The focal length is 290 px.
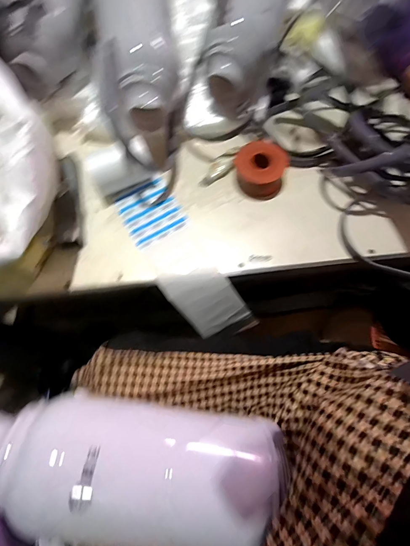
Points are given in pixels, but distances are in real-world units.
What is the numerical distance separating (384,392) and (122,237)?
0.48 m

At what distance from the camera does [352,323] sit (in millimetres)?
830

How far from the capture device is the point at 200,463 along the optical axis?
13.86 inches

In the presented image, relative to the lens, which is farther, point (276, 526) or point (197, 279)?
point (197, 279)

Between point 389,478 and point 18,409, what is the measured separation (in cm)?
88.1

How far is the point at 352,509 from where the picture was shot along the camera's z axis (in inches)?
8.18

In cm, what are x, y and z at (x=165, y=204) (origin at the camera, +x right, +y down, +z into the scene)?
(-8.0, -13.9, 58.6)

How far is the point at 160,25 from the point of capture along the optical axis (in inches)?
21.86

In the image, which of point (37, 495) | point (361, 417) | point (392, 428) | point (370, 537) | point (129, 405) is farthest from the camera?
point (129, 405)

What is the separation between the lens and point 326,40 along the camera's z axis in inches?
24.51

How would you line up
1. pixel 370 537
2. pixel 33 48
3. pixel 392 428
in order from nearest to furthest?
pixel 370 537
pixel 392 428
pixel 33 48

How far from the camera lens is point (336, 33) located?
2.090 ft

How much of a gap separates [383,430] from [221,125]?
595 millimetres

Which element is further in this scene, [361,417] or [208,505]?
[208,505]

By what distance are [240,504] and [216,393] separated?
0.14 meters

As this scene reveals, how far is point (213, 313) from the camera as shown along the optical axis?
1.870 feet

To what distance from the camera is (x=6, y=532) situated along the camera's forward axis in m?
0.29

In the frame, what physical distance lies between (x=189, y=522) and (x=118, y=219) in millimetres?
482

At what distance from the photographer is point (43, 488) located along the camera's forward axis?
312mm

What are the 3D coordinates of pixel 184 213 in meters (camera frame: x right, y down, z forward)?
(-0.040, -0.118, 0.572)

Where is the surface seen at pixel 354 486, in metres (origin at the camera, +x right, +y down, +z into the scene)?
(0.115, 0.165, 0.225)

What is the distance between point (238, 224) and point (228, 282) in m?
0.11
